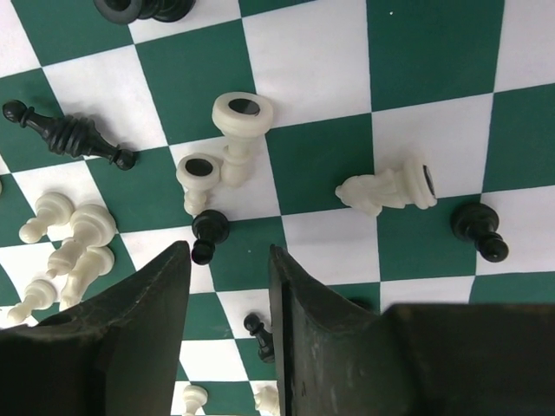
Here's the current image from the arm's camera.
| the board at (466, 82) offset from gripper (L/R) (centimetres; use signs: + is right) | +7.6 |
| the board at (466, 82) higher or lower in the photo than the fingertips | higher |
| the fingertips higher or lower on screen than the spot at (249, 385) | higher |
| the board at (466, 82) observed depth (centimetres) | 11.6 |
